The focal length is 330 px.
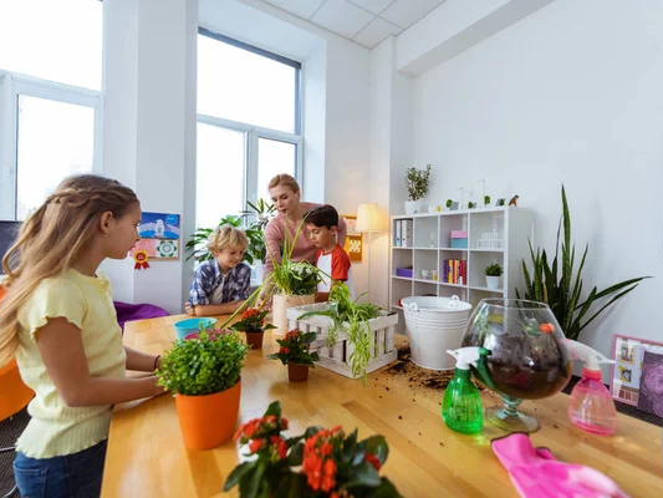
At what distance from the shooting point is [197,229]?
351 cm

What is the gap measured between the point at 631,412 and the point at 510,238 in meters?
1.43

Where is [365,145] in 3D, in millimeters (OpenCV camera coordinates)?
(461, -1402, 4411)

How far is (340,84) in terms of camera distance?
164 inches

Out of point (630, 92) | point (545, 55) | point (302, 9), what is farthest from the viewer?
point (302, 9)

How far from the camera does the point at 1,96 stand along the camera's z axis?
289 cm

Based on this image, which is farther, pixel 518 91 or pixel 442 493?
pixel 518 91

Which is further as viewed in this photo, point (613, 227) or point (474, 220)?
point (474, 220)

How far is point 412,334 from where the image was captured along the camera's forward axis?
3.54ft

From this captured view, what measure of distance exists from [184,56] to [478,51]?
3014 mm

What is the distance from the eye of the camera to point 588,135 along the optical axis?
2.61 metres

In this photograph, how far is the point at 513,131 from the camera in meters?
3.14

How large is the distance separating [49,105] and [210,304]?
2.65 meters

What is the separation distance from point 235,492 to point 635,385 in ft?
9.47

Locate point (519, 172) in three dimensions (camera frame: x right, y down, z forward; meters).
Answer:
(1.80, -0.73, 3.07)

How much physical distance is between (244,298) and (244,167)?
7.44 feet

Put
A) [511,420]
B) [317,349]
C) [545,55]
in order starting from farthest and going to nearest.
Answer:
[545,55] → [317,349] → [511,420]

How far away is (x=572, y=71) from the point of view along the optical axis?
8.93 ft

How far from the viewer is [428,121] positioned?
4027 millimetres

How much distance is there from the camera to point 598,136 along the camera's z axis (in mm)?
2553

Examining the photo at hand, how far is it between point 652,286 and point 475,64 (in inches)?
105

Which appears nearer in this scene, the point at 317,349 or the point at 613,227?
the point at 317,349

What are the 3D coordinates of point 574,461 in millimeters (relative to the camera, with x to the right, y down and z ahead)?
(470, 410, 616)
